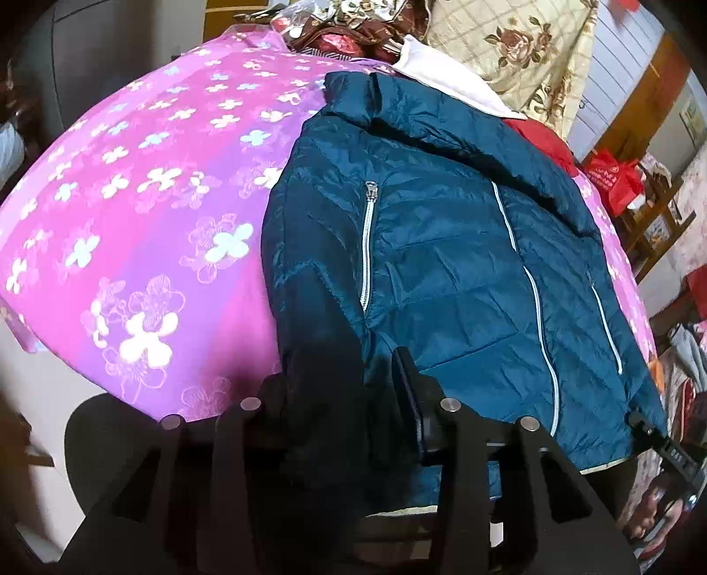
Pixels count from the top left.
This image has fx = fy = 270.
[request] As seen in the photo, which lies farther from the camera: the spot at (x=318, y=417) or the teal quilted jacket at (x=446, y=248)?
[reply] Of the spot at (x=318, y=417) and the teal quilted jacket at (x=446, y=248), the one farther from the camera is the teal quilted jacket at (x=446, y=248).
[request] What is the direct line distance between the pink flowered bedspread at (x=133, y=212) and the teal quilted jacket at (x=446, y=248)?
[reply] The distance separating the pink flowered bedspread at (x=133, y=212) and the teal quilted jacket at (x=446, y=248) is roughly 290 millimeters.
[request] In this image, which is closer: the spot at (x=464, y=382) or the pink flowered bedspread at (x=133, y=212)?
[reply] Measured from the camera, the closer of the spot at (x=464, y=382) and the pink flowered bedspread at (x=133, y=212) is the spot at (x=464, y=382).
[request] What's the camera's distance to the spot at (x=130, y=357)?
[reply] Relative to the camera, the spot at (x=130, y=357) sits at a depth of 135 millimeters.
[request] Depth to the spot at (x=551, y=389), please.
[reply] The distance from the camera to the spot at (x=551, y=389) is 164 millimeters.
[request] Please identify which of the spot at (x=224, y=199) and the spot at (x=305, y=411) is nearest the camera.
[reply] Weighing the spot at (x=224, y=199) against the spot at (x=305, y=411) for camera distance, the nearer is the spot at (x=305, y=411).
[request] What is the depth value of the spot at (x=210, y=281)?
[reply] The depth of the spot at (x=210, y=281) is 180 millimeters.
